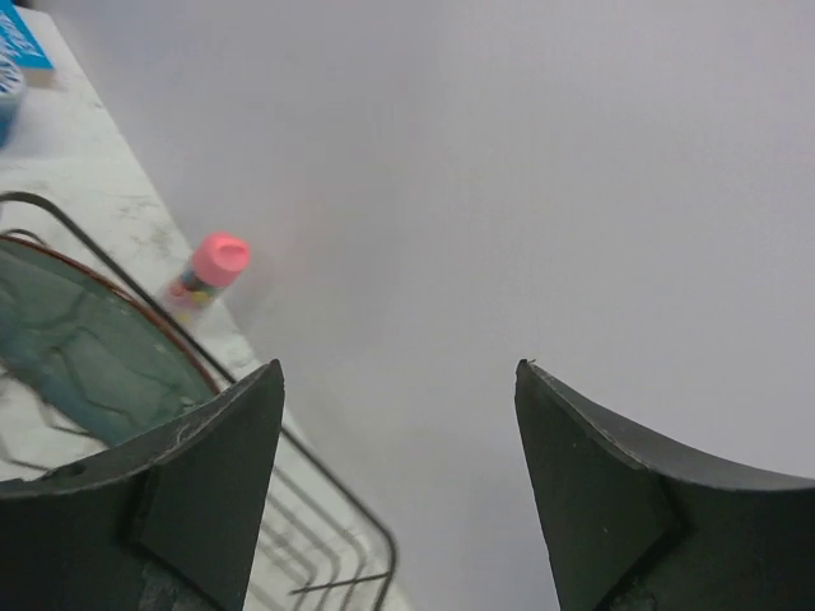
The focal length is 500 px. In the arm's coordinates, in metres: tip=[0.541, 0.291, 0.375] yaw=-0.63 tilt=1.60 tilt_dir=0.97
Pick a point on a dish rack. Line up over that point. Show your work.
Dish rack: at (326, 554)
Going straight down, the gripper lands at: (35, 596)
Gap right in the image: about 0.231 m
Gap up in the image: about 0.069 m
Image right, in the arm's axes = (cos(yaw), sin(yaw)) = (cos(-0.63), sin(-0.63)) = (0.808, -0.589)
Image up, in the arm's axes = (-sin(yaw), cos(yaw)) = (0.589, 0.808)
Move = gap right * image right + gap up * image up = 0.231 * (0.808, -0.589) + 0.069 * (0.589, 0.808) = (0.227, -0.080) m
Goal = tip + move = (0.541, 0.291) + (0.227, -0.080) = (0.768, 0.211) m
Length of the move = sqrt(0.227^2 + (-0.080)^2) = 0.241 m
Lined up before moving (within 0.02 m)? 0.241 >= 0.02, so no
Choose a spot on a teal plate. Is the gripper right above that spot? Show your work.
Teal plate: at (83, 344)
Going straight down, the gripper lands at: (35, 596)
Gap right in the image: about -0.058 m (measured in the arm's xy plane; from this camera angle, the point appears right of the landing spot)
Gap up in the image: about 0.117 m
Image right, in the arm's axes = (cos(yaw), sin(yaw)) = (cos(-0.63), sin(-0.63)) = (0.808, -0.589)
Image up, in the arm's axes = (-sin(yaw), cos(yaw)) = (0.589, 0.808)
Move = gap right * image right + gap up * image up = -0.058 * (0.808, -0.589) + 0.117 * (0.589, 0.808) = (0.022, 0.129) m
Goal = tip + move = (0.541, 0.291) + (0.022, 0.129) = (0.563, 0.420) m
Length of the move = sqrt(0.022^2 + 0.129^2) = 0.131 m
Lined up (within 0.02 m)? 0.131 >= 0.02, so no
